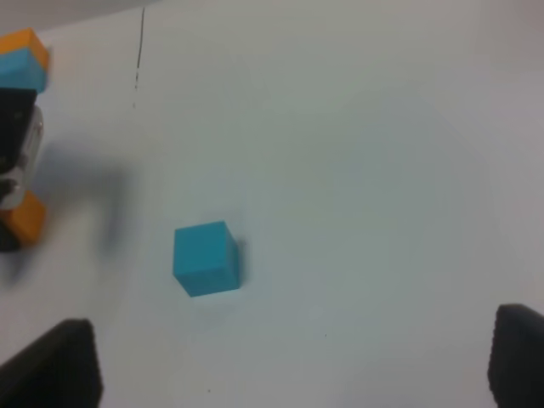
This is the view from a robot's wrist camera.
Are the camera and the template near [21, 58] separated by more than 60 inches? Yes or no?
Answer: no
What distance separates the spot at [332, 144] from the camera, in inches?
Answer: roughly 19.5 inches
Along the viewing direction, how far away is the spot at [161, 84], in inches?
Answer: roughly 23.6 inches
how far the template near [21, 58] from the spot at [361, 135]
(in inches)
Answer: roughly 16.4 inches
Depth check: is the spot at [222, 394] in front of the spot at [367, 228] from the camera's point of view? Yes or no?
Answer: yes
